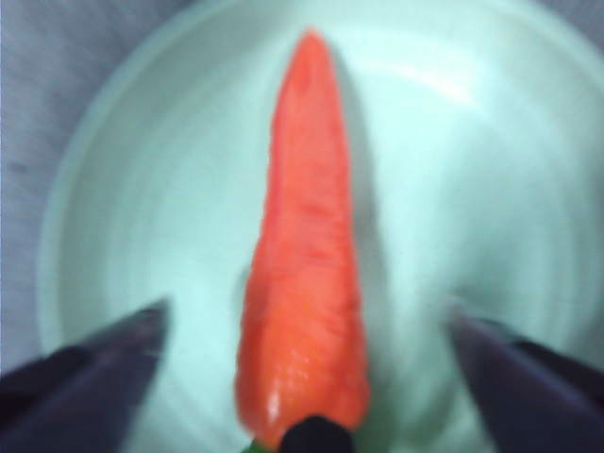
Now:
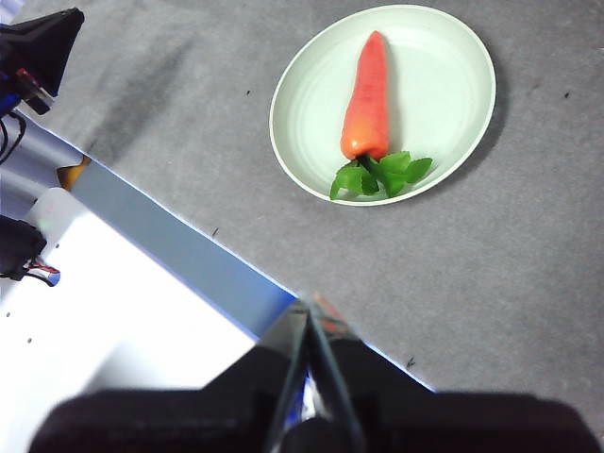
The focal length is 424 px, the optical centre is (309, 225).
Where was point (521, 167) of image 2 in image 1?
out of view
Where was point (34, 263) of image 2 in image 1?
out of view
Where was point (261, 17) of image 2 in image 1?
out of view
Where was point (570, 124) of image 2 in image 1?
out of view
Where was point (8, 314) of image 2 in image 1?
out of view
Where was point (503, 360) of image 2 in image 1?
out of view
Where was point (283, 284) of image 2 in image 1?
out of view
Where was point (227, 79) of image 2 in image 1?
out of view
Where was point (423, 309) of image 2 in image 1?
out of view
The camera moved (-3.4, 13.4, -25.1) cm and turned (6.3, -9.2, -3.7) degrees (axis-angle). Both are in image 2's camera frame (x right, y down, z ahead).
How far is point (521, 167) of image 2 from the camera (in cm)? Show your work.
Same point in image 1: out of view, so can't triangulate
Depth by eye ~ 34.3 cm
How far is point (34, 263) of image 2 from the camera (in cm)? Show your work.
Same point in image 1: out of view, so can't triangulate
Depth by eye ~ 48.1 cm
